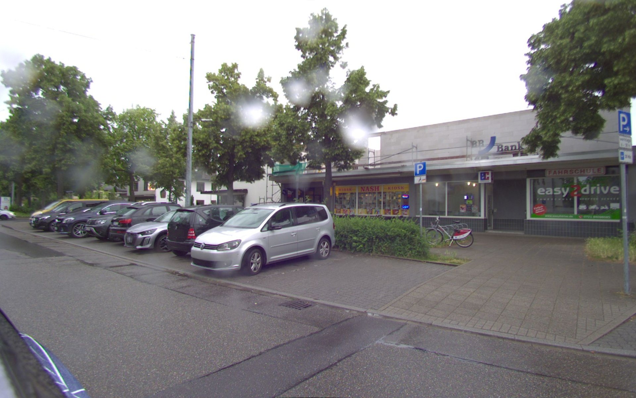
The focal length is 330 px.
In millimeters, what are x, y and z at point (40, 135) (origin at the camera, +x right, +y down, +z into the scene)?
(-22955, -5124, 27874)

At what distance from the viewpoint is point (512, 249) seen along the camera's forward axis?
11.7 meters

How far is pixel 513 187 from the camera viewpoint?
18.8 m

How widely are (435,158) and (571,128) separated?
9.80 m

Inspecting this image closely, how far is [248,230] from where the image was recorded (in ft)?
25.3

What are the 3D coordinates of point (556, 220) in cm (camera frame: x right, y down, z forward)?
(1200, 109, 1630)

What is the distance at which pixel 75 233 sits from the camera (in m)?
15.6

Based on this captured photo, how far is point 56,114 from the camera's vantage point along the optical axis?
83.7 feet

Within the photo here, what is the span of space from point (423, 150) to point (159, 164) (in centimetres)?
2591

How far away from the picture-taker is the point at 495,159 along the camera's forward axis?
16.7 meters

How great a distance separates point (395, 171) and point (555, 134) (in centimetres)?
1012

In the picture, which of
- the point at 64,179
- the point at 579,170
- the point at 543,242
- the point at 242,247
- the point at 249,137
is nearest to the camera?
the point at 242,247

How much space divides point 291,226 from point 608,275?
7.41m

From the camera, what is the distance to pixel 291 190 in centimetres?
2821

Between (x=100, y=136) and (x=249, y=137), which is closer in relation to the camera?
(x=249, y=137)

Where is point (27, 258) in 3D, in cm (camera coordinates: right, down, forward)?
(-849, 176, 984)

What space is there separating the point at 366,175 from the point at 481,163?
7.18 m

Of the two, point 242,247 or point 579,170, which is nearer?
point 242,247

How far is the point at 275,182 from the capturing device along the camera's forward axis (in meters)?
27.9

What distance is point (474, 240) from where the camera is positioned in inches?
582

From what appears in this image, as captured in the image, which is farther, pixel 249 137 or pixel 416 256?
pixel 249 137

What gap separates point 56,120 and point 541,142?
31899 millimetres

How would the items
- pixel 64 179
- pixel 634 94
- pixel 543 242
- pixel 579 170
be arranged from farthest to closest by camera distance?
pixel 64 179 → pixel 579 170 → pixel 543 242 → pixel 634 94
